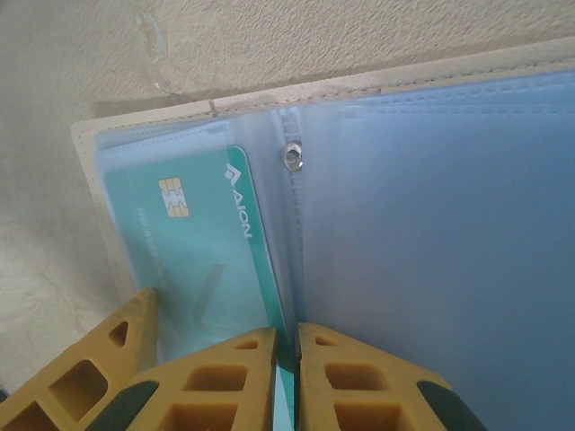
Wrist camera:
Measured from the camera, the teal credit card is 98 millimetres away.
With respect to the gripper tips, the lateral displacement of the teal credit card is 29 millimetres to the left.
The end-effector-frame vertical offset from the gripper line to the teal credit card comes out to 29 millimetres up.
